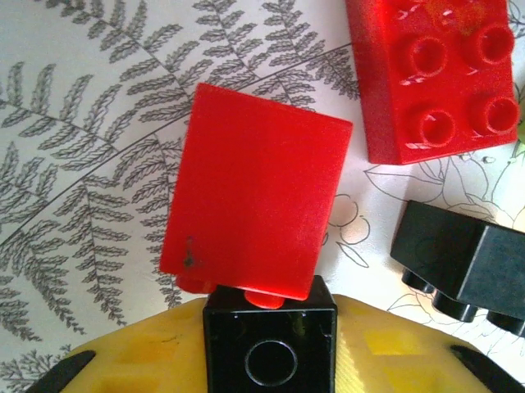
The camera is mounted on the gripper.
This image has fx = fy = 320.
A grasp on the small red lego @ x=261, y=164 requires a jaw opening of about 3.1cm.
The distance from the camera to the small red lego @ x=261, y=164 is 6.3cm.
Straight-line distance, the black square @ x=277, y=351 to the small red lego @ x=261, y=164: 4.8cm.
